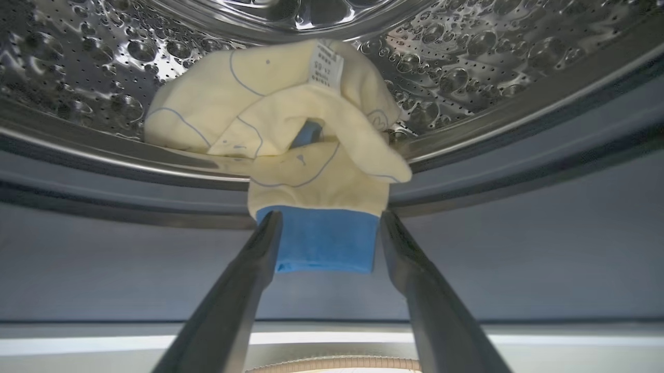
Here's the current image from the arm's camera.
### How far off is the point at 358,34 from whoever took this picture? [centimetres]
31.7 centimeters

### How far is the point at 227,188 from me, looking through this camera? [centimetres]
17.6 centimeters

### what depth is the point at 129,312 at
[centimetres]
12.1 centimeters

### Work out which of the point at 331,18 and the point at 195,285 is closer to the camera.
the point at 195,285

